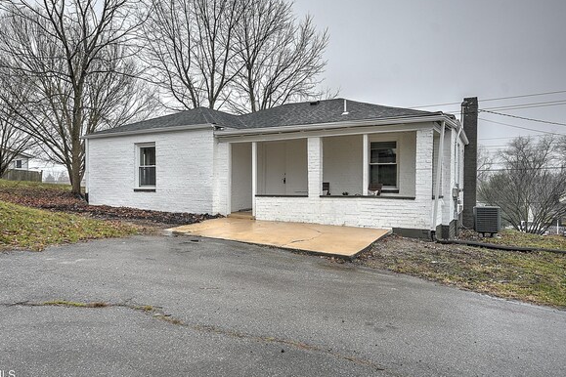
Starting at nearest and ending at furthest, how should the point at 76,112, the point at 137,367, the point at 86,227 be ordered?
the point at 137,367 → the point at 86,227 → the point at 76,112

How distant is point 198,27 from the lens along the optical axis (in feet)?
71.2

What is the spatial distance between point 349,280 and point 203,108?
1070 centimetres

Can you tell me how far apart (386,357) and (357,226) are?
6.98 metres

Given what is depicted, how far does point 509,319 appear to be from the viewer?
3887 millimetres

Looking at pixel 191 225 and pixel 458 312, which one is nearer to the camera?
pixel 458 312

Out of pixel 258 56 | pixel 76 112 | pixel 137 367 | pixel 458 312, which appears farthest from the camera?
pixel 258 56

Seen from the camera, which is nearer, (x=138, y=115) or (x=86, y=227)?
(x=86, y=227)

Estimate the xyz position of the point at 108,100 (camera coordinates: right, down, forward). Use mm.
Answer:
(-10374, -5271, 20528)

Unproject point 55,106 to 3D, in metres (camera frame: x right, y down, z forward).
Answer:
(-11.21, -4.02, 16.91)

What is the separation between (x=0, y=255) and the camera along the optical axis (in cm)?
554

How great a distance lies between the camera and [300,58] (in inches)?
910

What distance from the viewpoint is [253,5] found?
21471 mm

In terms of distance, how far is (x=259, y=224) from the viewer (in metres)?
10.2

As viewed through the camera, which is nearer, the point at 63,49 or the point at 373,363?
the point at 373,363

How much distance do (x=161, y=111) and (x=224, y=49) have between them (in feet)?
20.7

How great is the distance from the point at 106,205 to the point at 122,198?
91 centimetres

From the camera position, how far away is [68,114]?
16759mm

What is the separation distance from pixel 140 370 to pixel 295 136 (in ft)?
28.6

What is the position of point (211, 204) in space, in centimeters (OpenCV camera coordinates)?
(-243, 55, 1181)

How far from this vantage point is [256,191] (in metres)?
12.3

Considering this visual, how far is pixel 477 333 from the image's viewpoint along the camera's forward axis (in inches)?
135

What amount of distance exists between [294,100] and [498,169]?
57.1ft
